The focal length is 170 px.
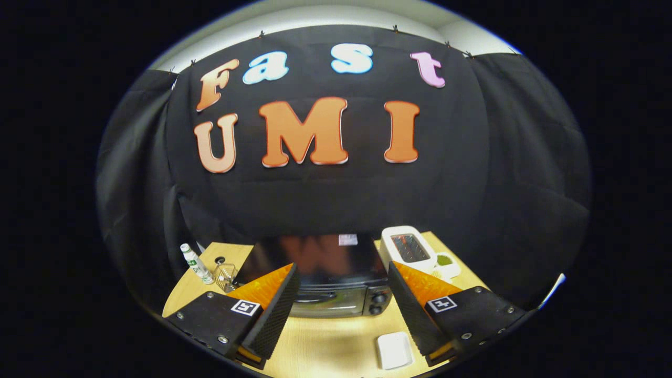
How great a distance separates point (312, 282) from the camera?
263 mm

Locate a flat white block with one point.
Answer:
(394, 349)

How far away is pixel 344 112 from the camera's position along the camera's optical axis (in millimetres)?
575

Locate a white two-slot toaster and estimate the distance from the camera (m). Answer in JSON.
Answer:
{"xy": [408, 249], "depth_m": 0.398}

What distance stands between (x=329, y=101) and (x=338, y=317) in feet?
2.58

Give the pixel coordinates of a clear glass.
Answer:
(226, 276)

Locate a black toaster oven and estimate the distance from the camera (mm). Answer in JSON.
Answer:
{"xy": [321, 272], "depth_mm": 287}

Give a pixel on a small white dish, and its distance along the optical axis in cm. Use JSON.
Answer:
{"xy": [447, 264], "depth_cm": 46.4}

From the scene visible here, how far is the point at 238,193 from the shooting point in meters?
0.68

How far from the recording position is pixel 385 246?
422 millimetres

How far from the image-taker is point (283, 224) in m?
0.73

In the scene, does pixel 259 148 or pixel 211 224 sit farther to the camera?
pixel 211 224

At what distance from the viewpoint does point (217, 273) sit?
1.448 feet

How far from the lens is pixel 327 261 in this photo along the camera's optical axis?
1.050ft

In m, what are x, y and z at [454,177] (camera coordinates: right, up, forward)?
(0.541, 0.100, 0.690)

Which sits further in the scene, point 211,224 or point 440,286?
point 211,224

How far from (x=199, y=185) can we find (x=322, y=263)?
31.87 inches

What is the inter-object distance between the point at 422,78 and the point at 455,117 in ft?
0.85

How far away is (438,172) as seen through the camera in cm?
68.0

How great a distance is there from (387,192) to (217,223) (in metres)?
0.89

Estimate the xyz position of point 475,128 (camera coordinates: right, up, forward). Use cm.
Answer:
(69.1, 39.8, 61.1)

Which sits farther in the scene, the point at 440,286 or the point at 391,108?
the point at 391,108

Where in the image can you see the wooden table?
[325,341]
